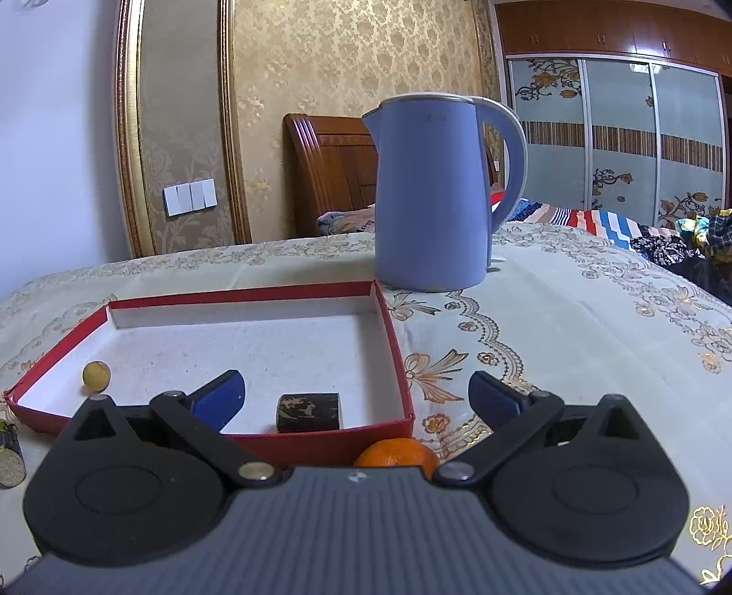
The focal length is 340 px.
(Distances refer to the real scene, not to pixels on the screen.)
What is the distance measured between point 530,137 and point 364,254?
11.154 feet

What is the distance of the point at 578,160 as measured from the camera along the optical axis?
2.687 metres

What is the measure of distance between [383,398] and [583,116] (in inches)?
142.75

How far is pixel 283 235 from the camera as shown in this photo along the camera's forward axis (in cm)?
130.7

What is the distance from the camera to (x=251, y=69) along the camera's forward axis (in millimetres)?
1036

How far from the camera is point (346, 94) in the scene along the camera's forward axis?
4.580 feet

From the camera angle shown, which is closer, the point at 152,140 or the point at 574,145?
the point at 152,140

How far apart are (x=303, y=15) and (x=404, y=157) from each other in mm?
1301

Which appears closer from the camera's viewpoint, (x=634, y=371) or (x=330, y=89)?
(x=634, y=371)

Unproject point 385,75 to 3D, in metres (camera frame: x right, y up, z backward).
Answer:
(0.152, 1.128, -1.548)

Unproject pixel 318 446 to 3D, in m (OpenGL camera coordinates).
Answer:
(-0.020, -0.080, -0.161)

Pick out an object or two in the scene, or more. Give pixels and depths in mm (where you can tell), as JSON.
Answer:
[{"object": "blue kettle", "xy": [430, 192], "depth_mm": 367}, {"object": "table", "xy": [572, 321], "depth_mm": 297}, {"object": "dark cylindrical block", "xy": [309, 412], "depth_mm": 173}, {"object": "orange", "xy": [396, 452], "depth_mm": 145}, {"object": "shallow red tray", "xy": [389, 336]}]

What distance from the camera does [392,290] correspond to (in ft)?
1.324

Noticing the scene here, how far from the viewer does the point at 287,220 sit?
1.300 metres

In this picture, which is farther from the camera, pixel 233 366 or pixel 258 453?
pixel 233 366

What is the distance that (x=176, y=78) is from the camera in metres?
0.818

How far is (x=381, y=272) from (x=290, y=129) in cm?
99.6

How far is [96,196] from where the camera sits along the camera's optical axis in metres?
0.801
